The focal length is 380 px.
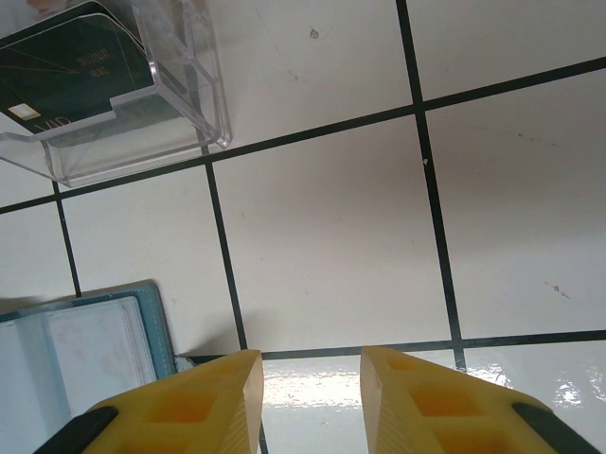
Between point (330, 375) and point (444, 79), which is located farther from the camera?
point (330, 375)

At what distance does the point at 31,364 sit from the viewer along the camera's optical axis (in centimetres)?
21.2

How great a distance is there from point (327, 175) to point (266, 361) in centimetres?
9.5

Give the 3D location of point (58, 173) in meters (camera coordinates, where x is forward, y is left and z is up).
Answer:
(0.208, 0.137, 0.032)

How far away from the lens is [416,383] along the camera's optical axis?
0.070 meters

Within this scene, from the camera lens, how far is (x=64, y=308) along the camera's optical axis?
0.709ft

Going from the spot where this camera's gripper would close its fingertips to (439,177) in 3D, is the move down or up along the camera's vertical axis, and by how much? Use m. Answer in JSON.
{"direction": "up", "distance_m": 0.056}

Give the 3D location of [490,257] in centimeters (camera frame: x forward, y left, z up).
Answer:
(15.0, -7.6, -1.1)

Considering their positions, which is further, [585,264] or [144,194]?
[144,194]

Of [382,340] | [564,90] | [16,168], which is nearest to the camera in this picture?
[564,90]

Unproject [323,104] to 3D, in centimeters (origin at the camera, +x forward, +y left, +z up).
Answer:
(16.3, -0.9, 5.5)

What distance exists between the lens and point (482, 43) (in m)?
0.143

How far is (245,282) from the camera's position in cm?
18.3

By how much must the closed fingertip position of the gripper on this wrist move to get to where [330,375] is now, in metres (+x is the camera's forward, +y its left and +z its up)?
(0.082, -0.011, -0.033)

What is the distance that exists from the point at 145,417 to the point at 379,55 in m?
0.151

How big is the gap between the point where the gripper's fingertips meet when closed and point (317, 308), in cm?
8.1

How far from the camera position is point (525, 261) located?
14.6cm

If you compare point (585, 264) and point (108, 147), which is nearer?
point (585, 264)

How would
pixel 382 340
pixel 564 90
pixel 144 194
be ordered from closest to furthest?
pixel 564 90
pixel 382 340
pixel 144 194

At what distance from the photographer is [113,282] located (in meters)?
0.207

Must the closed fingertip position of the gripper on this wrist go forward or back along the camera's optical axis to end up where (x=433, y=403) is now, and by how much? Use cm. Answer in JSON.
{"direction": "back", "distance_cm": 2.4}

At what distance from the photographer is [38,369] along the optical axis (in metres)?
0.212

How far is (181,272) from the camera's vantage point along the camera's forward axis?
193 millimetres

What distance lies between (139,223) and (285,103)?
100 mm

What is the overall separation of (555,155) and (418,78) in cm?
6.0

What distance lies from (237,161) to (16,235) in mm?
154

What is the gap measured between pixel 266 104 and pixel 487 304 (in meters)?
0.128
